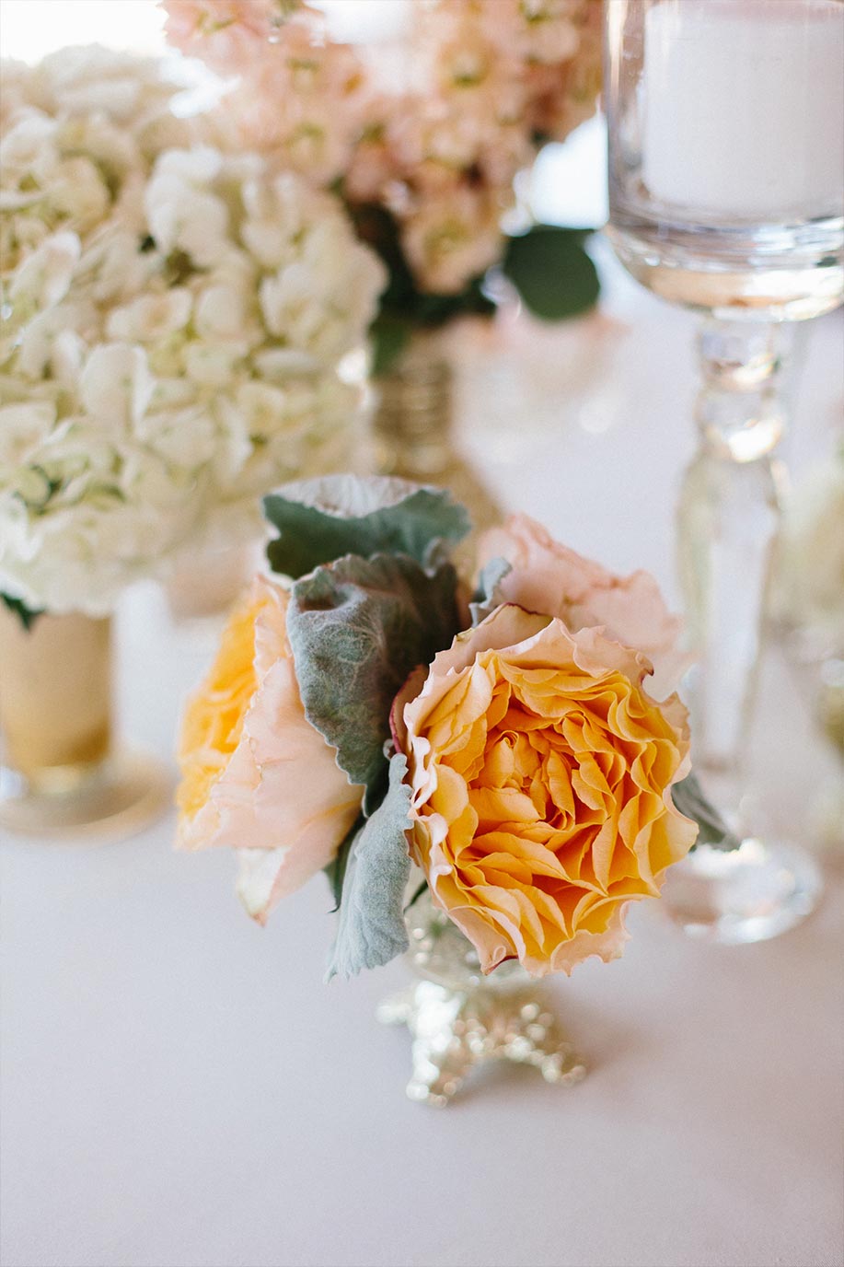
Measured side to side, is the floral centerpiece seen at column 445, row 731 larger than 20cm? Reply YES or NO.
NO
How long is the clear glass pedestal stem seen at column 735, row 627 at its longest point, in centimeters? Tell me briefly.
Somewhere around 19.2cm.
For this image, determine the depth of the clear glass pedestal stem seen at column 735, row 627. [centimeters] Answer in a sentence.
It's roughly 54.6cm from the lens.
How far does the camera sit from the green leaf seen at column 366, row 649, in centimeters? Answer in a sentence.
Its depth is about 42.4cm.
